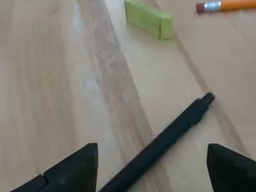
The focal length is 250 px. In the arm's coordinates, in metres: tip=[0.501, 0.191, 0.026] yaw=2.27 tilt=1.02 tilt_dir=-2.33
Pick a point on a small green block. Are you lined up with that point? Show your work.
Small green block: pixel (149, 17)
Going straight down, the gripper lands at: (158, 181)
Error right in the image ≈ 0.003 m
Error up in the image ≈ 0.128 m
Image right, in the arm's axes = (cos(yaw), sin(yaw)) = (cos(2.27), sin(2.27)) = (-0.644, 0.765)
Image up, in the arm's axes = (-sin(yaw), cos(yaw)) = (-0.765, -0.644)
Move = error right · image right + error up · image up = 0.003 · (-0.644, 0.765) + 0.128 · (-0.765, -0.644) = (-0.100, -0.080) m
New position = tip + move = (0.501, 0.191) + (-0.100, -0.080) = (0.401, 0.111) m
Length of the move = √((-0.100)² + (-0.080)²) = 0.128 m
Lined up (within 0.02 m)? 0.128 ≥ 0.02, so no
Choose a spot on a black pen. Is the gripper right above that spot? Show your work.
Black pen: pixel (173, 133)
Going straight down, the gripper lands at: (158, 181)
Error right in the image ≈ 0.011 m
Error up in the image ≈ 0.024 m
Image right, in the arm's axes = (cos(yaw), sin(yaw)) = (cos(2.27), sin(2.27)) = (-0.644, 0.765)
Image up, in the arm's axes = (-sin(yaw), cos(yaw)) = (-0.765, -0.644)
Move = error right · image right + error up · image up = 0.011 · (-0.644, 0.765) + 0.024 · (-0.765, -0.644) = (-0.025, -0.007) m
New position = tip + move = (0.501, 0.191) + (-0.025, -0.007) = (0.476, 0.184) m
Length of the move = √((-0.025)² + (-0.007)²) = 0.026 m
Lined up (within 0.02 m)? 0.026 ≥ 0.02, so no
